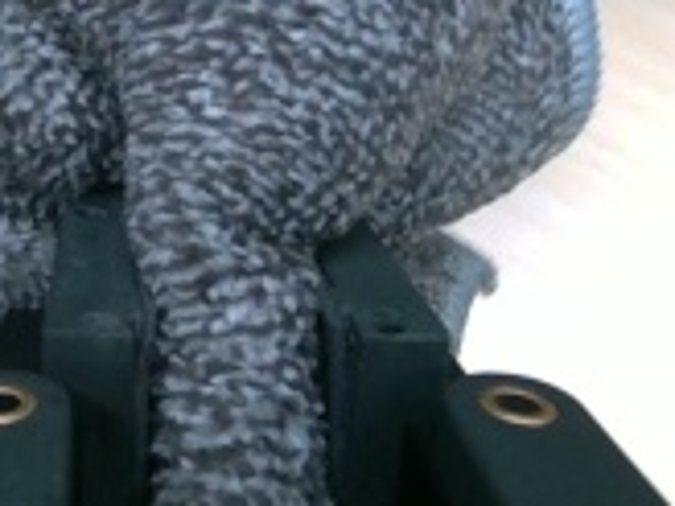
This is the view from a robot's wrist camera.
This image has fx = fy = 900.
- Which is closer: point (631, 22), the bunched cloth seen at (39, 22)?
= bunched cloth seen at (39, 22)
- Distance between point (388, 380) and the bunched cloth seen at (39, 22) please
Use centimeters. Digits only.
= 4.9
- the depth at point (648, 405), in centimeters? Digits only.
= 21.0
